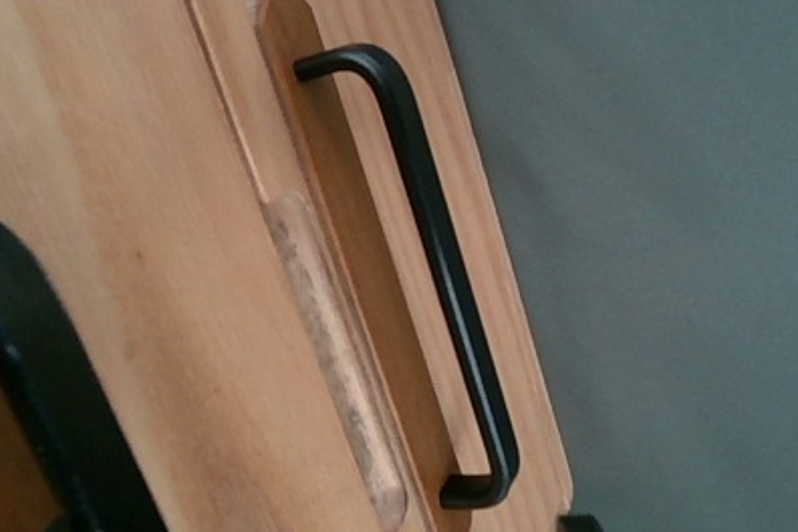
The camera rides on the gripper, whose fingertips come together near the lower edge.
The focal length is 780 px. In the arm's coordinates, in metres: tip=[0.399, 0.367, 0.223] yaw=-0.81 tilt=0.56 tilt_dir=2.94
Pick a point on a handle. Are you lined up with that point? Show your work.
Handle: at (468, 492)
Spot straight below the gripper: (590, 174)
Offset right in the picture ≈ -0.008 m
Offset up in the picture ≈ -0.084 m
Picture right, in the arm's axes = (cos(yaw), sin(yaw)) = (cos(-0.81), sin(-0.81)) = (0.689, -0.724)
Picture up, in the arm's axes = (-sin(yaw), cos(yaw)) = (0.724, 0.689)
Move = offset right · picture right + offset up · picture up = -0.008 · (0.689, -0.724) + (-0.084) · (0.724, 0.689) = (-0.066, -0.052) m
Target = tip + move = (0.399, 0.367) + (-0.066, -0.052) = (0.333, 0.315) m
Distance to move = √((-0.066)² + (-0.052)²) = 0.084 m
Lined up (within 0.02 m)? 0.084 ≥ 0.02, so no
